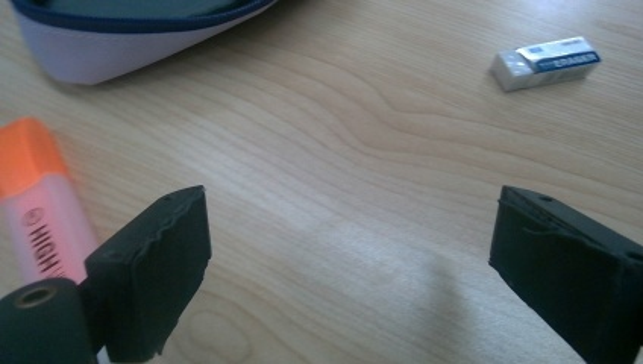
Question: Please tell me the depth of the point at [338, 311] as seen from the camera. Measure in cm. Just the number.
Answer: 11.5

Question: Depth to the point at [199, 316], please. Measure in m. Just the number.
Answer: 0.115

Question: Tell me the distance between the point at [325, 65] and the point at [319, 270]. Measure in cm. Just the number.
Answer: 10.6

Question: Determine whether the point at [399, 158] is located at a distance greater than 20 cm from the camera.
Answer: No

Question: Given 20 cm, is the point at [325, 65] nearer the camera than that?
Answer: Yes

